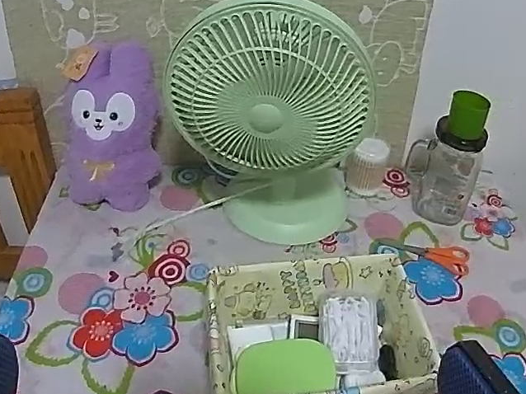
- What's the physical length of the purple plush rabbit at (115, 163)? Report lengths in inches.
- 8.8in.
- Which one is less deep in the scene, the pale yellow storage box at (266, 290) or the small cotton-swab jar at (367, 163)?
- The pale yellow storage box.
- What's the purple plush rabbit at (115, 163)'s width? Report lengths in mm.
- 117mm.
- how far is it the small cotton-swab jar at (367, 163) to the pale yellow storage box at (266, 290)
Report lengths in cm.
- 28.2cm.
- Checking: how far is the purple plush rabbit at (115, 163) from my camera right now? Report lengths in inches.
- 26.2in.
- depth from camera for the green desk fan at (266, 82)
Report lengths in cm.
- 46.4cm.
